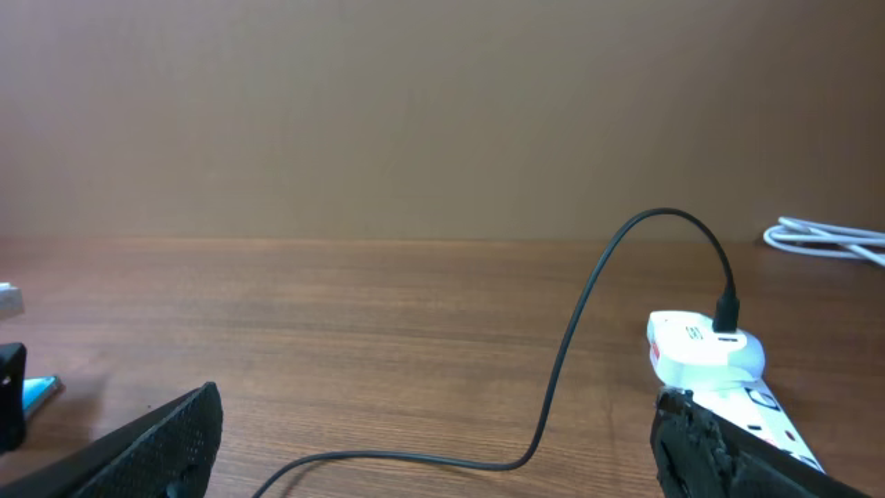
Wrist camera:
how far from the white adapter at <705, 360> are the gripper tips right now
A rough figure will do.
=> Distance from the claw tips to the white adapter at <705, 360> is estimated at 11 in.
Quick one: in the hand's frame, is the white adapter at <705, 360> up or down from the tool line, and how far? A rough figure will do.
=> In the gripper frame, the vertical correction needed to align with the white adapter at <705, 360> is 5 in down.
